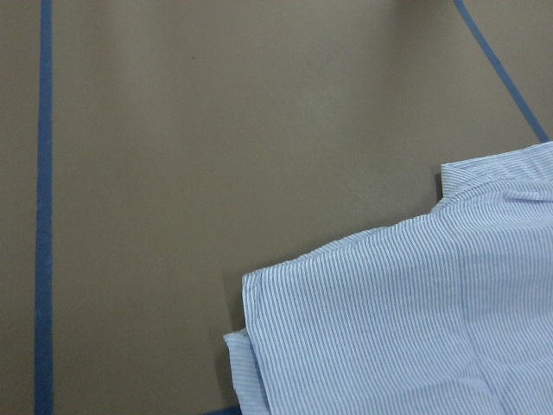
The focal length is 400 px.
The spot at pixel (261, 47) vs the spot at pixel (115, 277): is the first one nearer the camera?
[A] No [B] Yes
[A]

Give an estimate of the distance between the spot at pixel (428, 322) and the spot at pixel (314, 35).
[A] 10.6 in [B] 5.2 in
[A]

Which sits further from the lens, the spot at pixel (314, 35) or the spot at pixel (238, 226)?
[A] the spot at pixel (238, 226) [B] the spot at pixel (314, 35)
[B]

